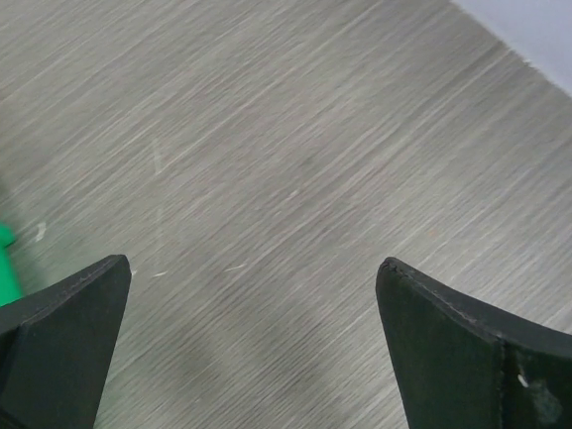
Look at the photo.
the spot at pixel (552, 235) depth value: 266 mm
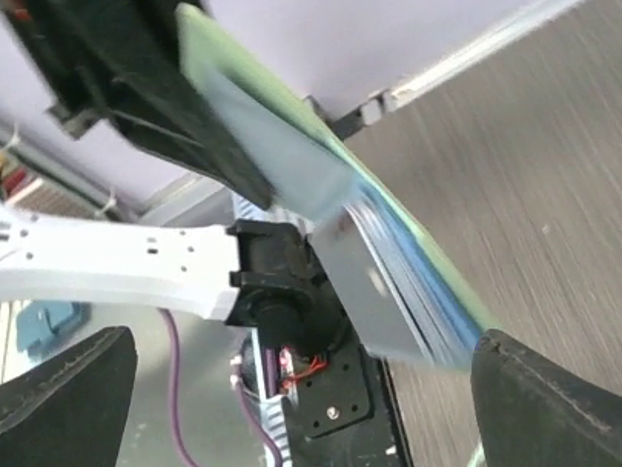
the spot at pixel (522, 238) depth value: 565 mm
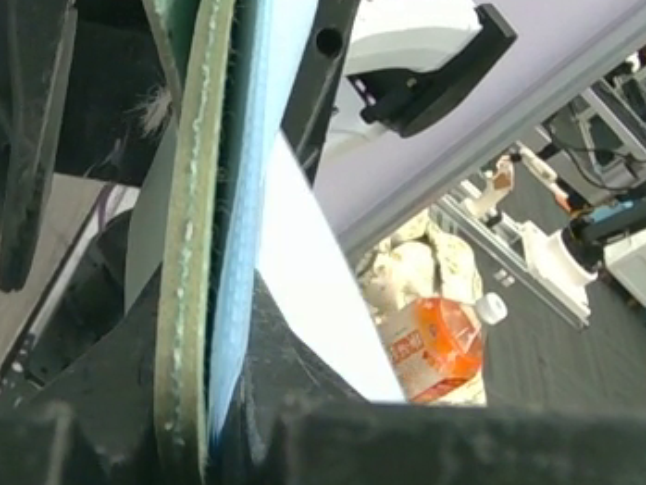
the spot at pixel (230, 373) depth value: 89 mm
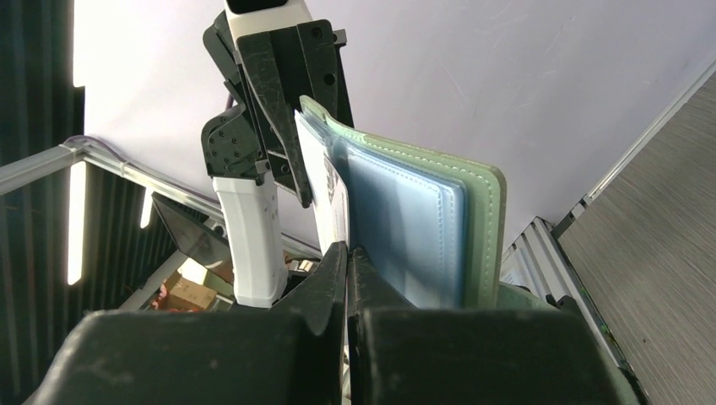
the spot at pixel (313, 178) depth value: 197 mm
